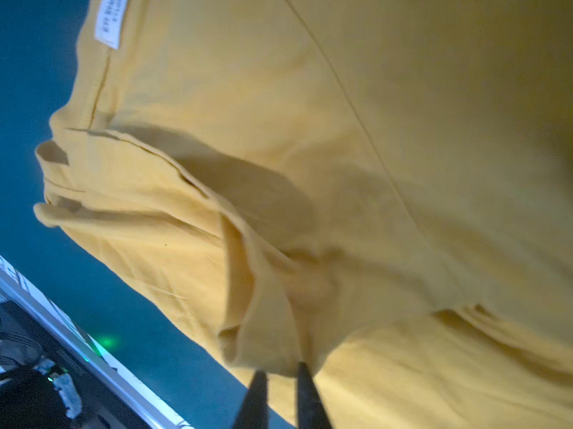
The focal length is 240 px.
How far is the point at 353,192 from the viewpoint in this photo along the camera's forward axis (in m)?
0.111

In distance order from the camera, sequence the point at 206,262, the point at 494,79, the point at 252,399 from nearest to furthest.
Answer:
the point at 252,399 < the point at 494,79 < the point at 206,262

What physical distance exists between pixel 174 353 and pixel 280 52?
7.52 inches

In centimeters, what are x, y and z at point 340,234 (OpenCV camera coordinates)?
(2.6, 0.9, 11.5)

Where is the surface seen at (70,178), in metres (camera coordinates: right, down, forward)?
(-0.146, -0.023, 0.161)

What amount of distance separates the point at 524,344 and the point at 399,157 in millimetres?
89

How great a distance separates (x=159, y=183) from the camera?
13.7cm

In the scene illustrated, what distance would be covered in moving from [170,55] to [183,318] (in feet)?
0.482

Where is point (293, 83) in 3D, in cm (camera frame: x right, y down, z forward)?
(0.3, -5.4, 10.8)

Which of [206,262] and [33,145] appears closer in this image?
[206,262]

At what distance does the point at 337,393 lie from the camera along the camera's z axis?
0.426 ft

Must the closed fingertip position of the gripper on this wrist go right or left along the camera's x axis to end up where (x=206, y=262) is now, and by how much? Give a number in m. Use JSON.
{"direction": "left", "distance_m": 0.046}

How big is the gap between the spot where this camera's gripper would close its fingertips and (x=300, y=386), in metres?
0.018

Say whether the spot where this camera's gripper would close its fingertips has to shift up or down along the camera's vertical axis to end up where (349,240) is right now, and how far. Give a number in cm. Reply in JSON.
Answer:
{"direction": "up", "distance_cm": 4.1}

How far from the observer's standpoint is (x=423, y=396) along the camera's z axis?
115mm

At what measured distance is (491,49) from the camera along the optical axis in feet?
0.296

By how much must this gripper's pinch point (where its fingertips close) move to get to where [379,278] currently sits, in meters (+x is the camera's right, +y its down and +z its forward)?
(0.045, -0.026, 0.019)

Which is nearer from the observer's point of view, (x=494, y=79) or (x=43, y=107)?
(x=494, y=79)

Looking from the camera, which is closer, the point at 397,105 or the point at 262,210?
the point at 397,105

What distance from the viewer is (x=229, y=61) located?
0.376 feet

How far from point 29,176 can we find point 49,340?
139 millimetres

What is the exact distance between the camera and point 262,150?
11.9 cm

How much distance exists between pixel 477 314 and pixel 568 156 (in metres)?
0.065

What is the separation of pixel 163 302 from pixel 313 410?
135mm

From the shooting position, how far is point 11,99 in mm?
194

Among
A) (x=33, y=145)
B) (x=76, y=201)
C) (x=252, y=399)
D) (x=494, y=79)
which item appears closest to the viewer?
(x=252, y=399)

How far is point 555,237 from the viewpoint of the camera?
9.2 centimetres
